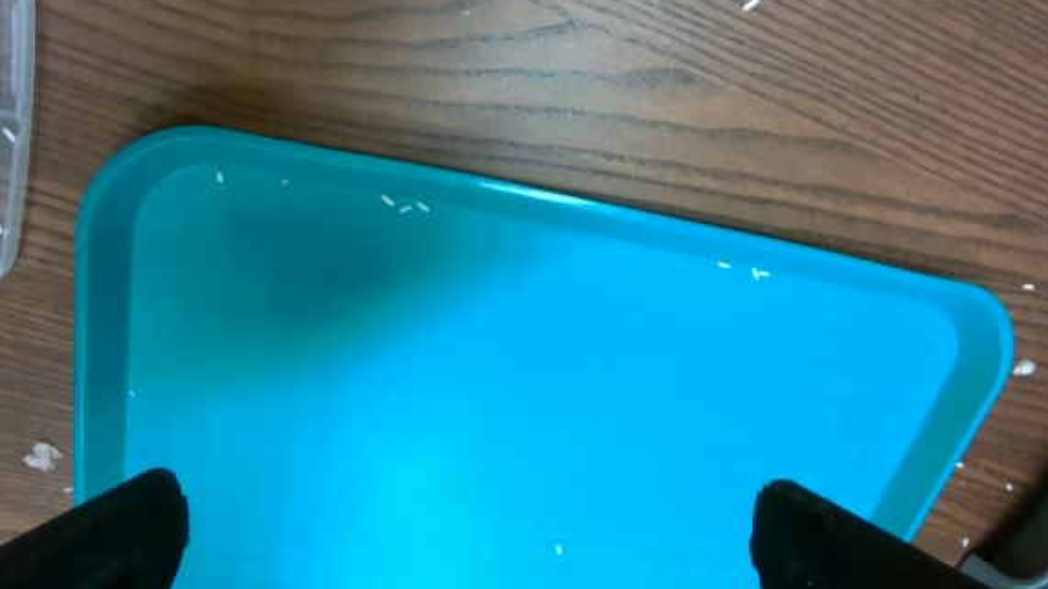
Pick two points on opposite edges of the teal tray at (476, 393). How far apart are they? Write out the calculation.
Physical size ≈ 41.8 cm
Edges: (76, 374), (1006, 374)
Size in the image = 1006 - 76 = 930 px
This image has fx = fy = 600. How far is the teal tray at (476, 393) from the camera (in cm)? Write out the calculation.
Distance = focal length · physical size / size in the image = 600 · 41.8 / 930 = 27.0 cm
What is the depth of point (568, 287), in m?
0.258
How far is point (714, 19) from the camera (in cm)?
22.6
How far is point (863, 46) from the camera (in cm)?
23.5
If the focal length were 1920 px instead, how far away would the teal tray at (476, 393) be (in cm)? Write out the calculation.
Distance = focal length · physical size / size in the image = 1920 · 41.8 / 930 = 86.3 cm
